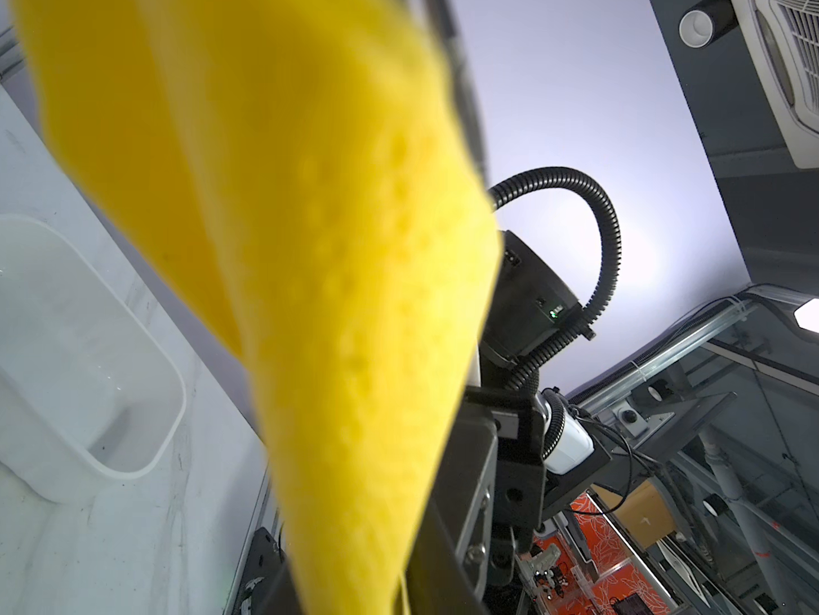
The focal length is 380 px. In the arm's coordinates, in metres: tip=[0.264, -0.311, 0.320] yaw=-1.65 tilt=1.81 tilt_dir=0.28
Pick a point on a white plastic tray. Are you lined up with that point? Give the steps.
White plastic tray: pixel (19, 349)
Where the gripper would land if lowered straight down: below the picture
Offset right in the picture ~ -0.168 m
Offset up in the picture ~ 0.270 m
Picture right, in the arm's axes = (cos(yaw), sin(yaw)) = (cos(-1.65), sin(-1.65)) = (-0.079, -0.997)
Picture up, in the arm's axes = (-sin(yaw), cos(yaw)) = (0.997, -0.079)
Move = offset right * picture right + offset up * picture up = -0.168 * (-0.079, -0.997) + 0.270 * (0.997, -0.079) = (0.282, 0.146) m
Target = tip + move = (0.264, -0.311) + (0.282, 0.146) = (0.546, -0.165) m
Length of the move = sqrt(0.282**2 + 0.146**2) = 0.318 m
Lined up (within 0.02 m)? 0.318 >= 0.02, so no
